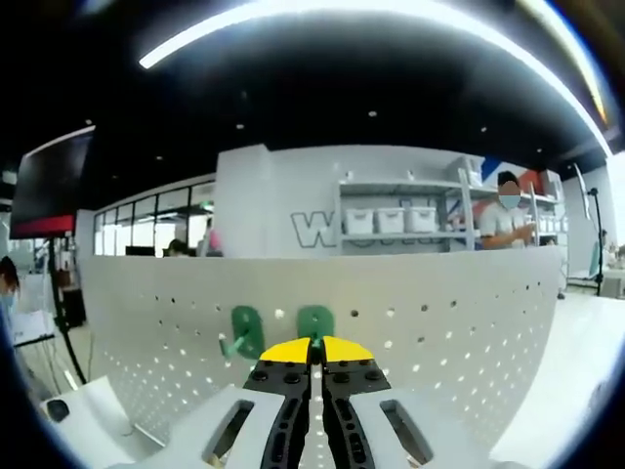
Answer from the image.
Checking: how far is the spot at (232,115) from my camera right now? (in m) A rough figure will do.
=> 2.02
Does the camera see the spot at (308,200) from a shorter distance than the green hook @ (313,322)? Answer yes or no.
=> No.
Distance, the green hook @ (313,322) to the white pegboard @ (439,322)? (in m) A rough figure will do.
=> 0.10
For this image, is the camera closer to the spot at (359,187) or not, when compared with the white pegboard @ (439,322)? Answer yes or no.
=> No.
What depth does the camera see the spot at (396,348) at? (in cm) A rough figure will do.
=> 13
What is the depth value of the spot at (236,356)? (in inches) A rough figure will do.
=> 6
